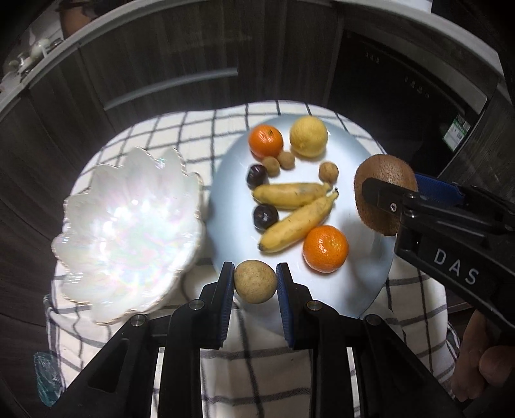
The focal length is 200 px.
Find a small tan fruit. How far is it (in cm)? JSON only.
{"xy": [255, 281], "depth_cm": 10.5}
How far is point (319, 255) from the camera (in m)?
0.171
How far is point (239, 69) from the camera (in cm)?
60.5
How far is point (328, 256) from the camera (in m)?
0.169
